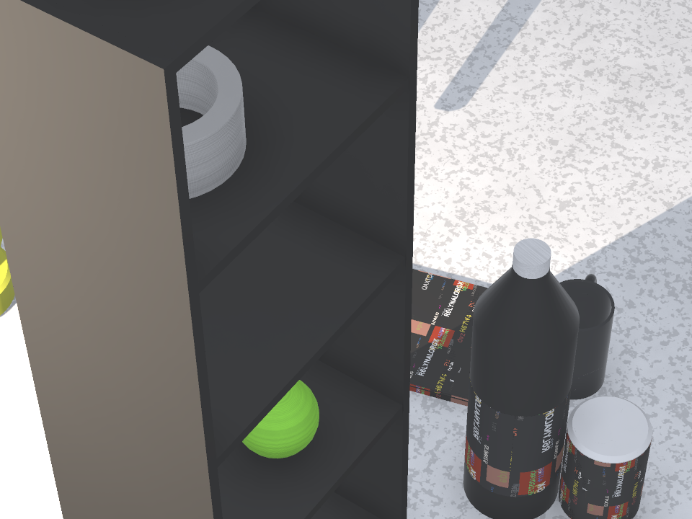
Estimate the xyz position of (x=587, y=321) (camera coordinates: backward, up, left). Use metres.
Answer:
(-1.747, -0.060, -0.232)

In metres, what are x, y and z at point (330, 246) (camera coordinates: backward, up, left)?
(-1.377, 0.010, 0.012)

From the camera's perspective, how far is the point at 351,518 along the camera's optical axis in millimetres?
1638

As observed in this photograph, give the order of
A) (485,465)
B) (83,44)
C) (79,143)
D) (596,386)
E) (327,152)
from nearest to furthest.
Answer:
1. (83,44)
2. (79,143)
3. (327,152)
4. (485,465)
5. (596,386)

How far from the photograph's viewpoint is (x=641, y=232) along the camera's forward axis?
1.892 metres

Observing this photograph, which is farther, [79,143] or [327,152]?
[327,152]

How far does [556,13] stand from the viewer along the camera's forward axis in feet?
7.017

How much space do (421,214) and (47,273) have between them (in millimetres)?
770

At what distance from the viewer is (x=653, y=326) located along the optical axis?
1.804m

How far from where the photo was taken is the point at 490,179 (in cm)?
194.8

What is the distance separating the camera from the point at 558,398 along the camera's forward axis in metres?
1.530

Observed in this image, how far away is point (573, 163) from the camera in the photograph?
1.964 metres

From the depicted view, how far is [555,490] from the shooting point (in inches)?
64.76

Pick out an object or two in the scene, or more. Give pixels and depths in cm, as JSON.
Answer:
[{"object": "can", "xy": [605, 459], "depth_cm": 155.8}]

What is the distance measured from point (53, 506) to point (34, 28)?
0.737 m

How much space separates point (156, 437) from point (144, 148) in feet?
0.944

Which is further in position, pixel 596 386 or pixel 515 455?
pixel 596 386

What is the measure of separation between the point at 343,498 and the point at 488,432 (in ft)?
0.554
